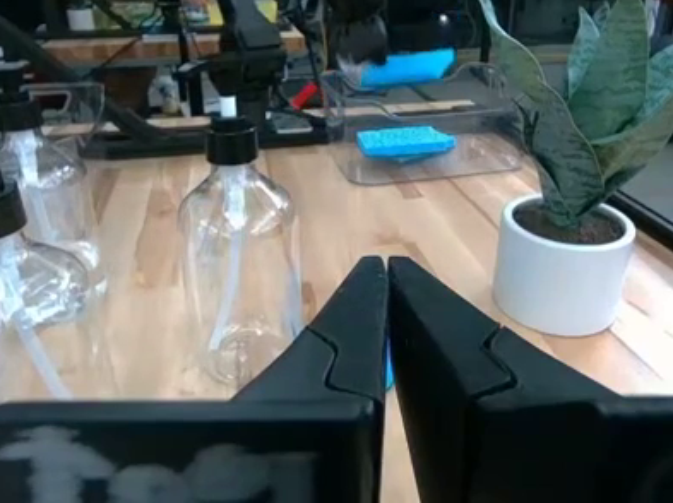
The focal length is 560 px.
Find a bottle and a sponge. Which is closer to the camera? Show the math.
Bottle: pixel (238, 219), depth ≈ 31.7 cm
Sponge: pixel (406, 142), depth ≈ 69.4 cm
Depths: 31.7 < 69.4
Closer: bottle
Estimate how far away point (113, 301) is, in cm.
44.2
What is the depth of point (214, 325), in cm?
33.2
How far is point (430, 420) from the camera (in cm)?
7.7
